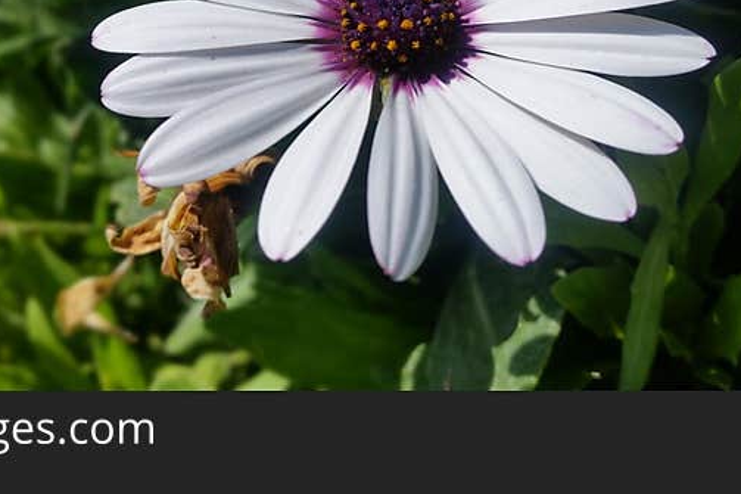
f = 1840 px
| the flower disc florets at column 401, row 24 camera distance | 20cm |
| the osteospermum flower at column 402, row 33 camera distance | 20cm |
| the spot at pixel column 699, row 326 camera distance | 23cm |
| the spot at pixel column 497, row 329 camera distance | 22cm |
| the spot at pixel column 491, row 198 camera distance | 18cm |
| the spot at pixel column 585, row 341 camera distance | 23cm |
